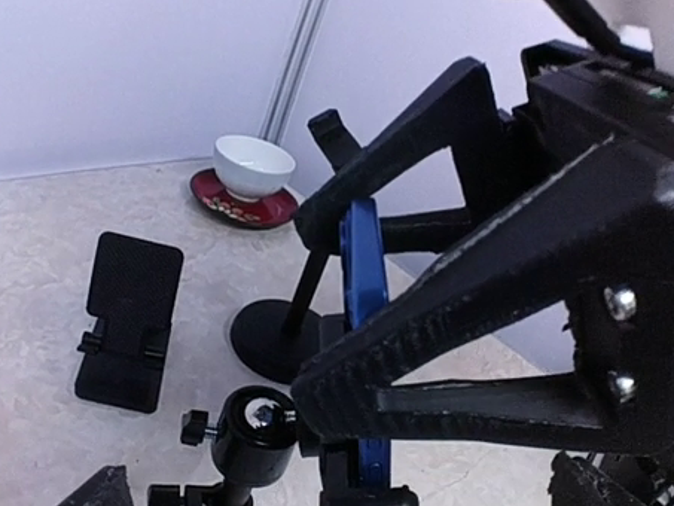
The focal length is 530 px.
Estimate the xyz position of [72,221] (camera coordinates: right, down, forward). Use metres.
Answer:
(-0.314, -0.036, 0.569)

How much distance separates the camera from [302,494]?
379 mm

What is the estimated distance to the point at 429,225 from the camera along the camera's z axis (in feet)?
0.580

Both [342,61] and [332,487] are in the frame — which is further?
[342,61]

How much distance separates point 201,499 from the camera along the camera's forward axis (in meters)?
0.191

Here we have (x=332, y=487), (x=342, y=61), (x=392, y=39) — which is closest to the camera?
(x=332, y=487)

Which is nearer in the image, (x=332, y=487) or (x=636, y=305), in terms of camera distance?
(x=636, y=305)

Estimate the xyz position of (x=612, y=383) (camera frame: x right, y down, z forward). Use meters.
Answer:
(0.051, 0.025, 0.087)

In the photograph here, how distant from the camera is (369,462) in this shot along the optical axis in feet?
0.415

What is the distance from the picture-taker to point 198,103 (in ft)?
2.616

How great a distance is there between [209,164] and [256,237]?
202 millimetres

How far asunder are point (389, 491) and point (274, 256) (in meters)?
0.542

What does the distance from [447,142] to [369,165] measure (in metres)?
0.025

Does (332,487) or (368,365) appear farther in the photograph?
(332,487)

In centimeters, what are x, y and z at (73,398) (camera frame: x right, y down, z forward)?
(-21.0, 11.7, 37.5)

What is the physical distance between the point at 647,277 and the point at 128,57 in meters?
0.726

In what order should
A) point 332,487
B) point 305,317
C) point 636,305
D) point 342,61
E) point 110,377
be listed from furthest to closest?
point 342,61 > point 305,317 > point 110,377 > point 332,487 > point 636,305

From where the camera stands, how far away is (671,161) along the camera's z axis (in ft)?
0.219

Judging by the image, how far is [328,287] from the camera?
640 millimetres

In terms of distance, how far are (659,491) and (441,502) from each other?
0.222 metres

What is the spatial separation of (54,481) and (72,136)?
19.92 inches

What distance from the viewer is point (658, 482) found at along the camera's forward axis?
407 mm

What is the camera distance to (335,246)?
175 millimetres
